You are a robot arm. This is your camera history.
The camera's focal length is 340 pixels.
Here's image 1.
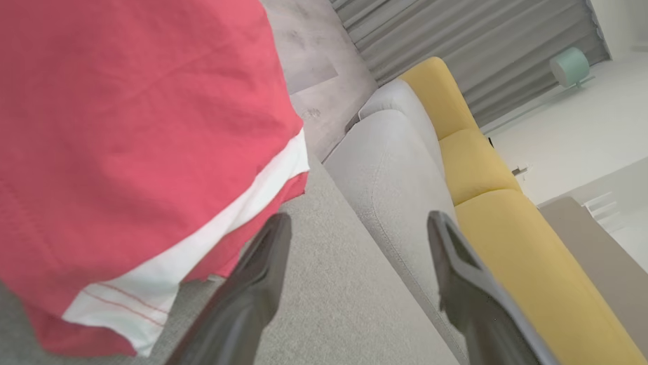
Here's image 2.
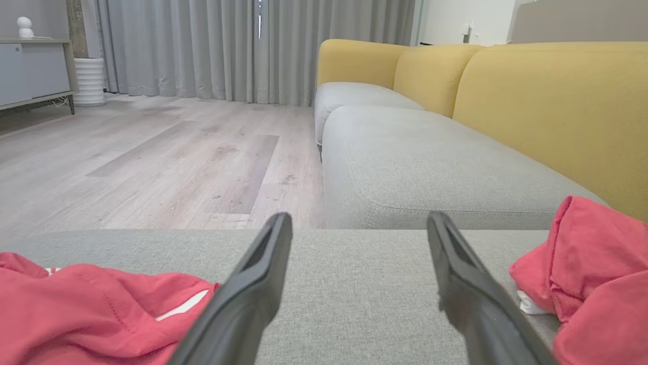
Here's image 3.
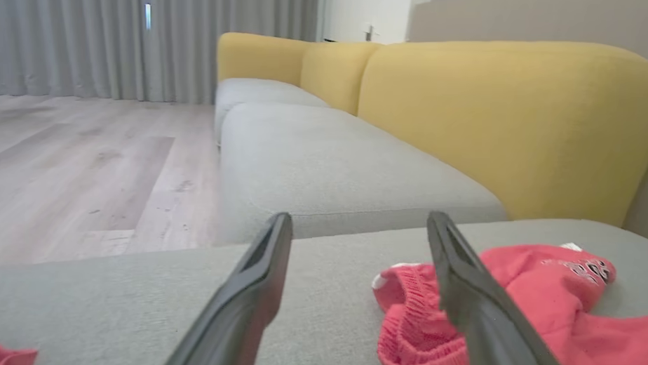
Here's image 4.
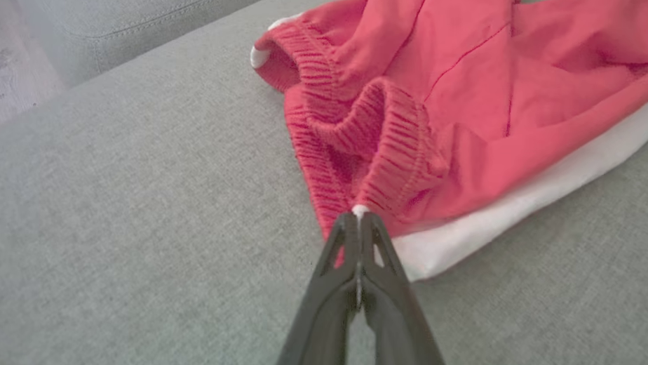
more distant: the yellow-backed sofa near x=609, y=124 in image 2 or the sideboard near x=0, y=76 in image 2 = the sideboard
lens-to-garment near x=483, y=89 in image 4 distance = 17 cm
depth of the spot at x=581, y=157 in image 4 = 15 cm
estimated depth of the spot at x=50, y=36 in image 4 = 48 cm
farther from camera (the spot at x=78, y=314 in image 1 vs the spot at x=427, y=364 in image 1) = the spot at x=427, y=364 in image 1
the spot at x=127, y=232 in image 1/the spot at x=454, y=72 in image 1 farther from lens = the spot at x=454, y=72 in image 1
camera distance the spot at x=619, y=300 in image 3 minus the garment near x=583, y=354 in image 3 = 10 cm
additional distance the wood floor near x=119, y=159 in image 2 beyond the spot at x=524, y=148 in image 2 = 68 cm
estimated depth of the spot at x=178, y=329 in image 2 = 21 cm
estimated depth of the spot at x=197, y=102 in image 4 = 22 cm
